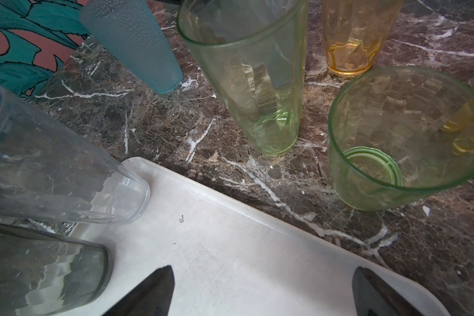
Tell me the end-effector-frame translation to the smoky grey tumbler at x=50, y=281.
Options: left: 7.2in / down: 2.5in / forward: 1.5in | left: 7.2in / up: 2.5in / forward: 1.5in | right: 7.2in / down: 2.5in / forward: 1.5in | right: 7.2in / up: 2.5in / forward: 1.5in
left: 7.2in / down: 2.5in / forward: 1.5in
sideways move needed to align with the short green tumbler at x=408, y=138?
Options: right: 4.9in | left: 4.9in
right: 4.9in
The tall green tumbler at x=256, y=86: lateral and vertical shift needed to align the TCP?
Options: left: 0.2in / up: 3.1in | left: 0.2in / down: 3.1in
left: 0.2in / up: 3.1in
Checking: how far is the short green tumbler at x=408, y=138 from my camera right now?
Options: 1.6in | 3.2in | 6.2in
6.2in
